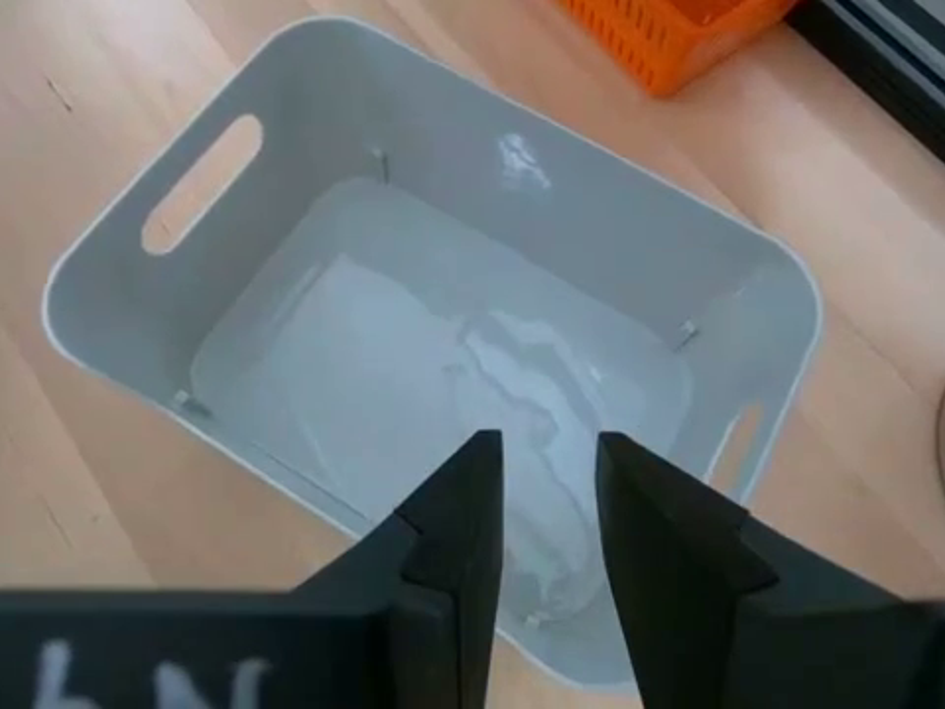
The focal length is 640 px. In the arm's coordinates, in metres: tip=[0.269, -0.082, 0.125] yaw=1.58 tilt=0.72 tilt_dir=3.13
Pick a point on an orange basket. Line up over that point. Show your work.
Orange basket: pixel (666, 38)
Where the gripper would land: (507, 536)
Offset right in the picture ≈ 0.065 m
Offset up in the picture ≈ 0.195 m
Picture right, in the arm's axes = (cos(yaw), sin(yaw)) = (cos(1.58), sin(1.58)) = (-0.009, 1.000)
Picture up, in the arm's axes = (-sin(yaw), cos(yaw)) = (-1.000, -0.009)
Move = offset right · picture right + offset up · picture up = 0.065 · (-0.009, 1.000) + 0.195 · (-1.000, -0.009) = (-0.196, 0.063) m
New position = tip + move = (0.269, -0.082) + (-0.196, 0.063) = (0.073, -0.019) m
Distance to move = √((-0.196)² + 0.063²) = 0.206 m
Lined up before the move (within 0.02 m)? 0.206 ≥ 0.02, so no
